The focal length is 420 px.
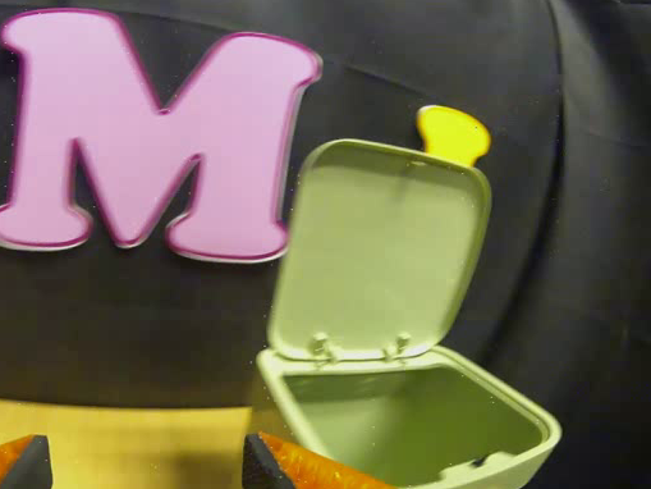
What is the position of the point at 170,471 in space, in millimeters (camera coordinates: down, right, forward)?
(346, -173, 443)

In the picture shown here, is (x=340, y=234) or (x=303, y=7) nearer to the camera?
(x=340, y=234)

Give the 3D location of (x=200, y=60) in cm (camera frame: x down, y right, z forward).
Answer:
(-23.5, -11.9, 40.5)

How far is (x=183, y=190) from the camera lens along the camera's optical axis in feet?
1.43

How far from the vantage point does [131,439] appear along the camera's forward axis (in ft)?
1.58

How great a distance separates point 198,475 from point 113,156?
1.559 feet

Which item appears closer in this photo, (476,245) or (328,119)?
(476,245)

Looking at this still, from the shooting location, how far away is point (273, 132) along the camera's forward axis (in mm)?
465

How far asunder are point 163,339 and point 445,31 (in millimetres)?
678

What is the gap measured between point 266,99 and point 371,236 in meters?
0.24

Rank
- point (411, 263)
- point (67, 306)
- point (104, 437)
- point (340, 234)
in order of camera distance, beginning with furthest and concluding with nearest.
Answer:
point (104, 437) > point (67, 306) > point (411, 263) > point (340, 234)

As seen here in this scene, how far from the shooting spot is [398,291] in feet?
1.16

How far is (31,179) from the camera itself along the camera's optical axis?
0.35 m

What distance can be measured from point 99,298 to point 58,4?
0.41 metres

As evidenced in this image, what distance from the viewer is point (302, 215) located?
28.5 centimetres

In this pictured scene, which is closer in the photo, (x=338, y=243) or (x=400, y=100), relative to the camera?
(x=338, y=243)

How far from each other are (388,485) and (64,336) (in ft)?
1.58

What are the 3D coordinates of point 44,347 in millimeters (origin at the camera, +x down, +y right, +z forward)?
(158, -356, 425)

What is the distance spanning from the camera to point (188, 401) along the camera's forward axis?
561 mm

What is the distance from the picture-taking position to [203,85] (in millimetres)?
412

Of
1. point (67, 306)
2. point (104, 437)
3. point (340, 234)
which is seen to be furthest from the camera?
point (104, 437)

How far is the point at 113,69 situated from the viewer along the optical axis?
360mm

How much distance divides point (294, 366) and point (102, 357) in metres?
0.32
